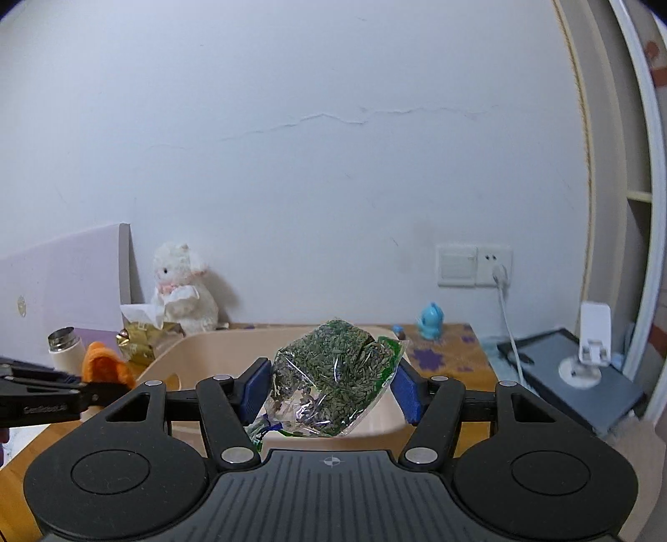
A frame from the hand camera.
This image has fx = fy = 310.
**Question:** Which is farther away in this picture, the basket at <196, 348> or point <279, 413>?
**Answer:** Comparing point <279, 413> and the basket at <196, 348>, the more distant object is the basket at <196, 348>.

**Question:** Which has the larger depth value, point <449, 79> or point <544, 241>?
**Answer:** Of point <449, 79> and point <544, 241>, the one with the larger depth is point <544, 241>.

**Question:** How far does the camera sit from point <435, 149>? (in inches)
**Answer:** Point <435, 149> appears at a camera distance of 22.0 inches.

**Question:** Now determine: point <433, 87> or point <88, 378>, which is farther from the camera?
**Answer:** When point <433, 87> and point <88, 378> are compared by camera distance, the farther is point <433, 87>.

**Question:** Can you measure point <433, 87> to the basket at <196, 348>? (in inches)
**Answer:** Measured point to point, point <433, 87> and the basket at <196, 348> are 25.5 inches apart.

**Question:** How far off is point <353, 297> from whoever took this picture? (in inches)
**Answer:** The photo places point <353, 297> at a depth of 27.0 inches.

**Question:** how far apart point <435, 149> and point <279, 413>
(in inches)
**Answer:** Point <435, 149> and point <279, 413> sit about 23.5 inches from each other.

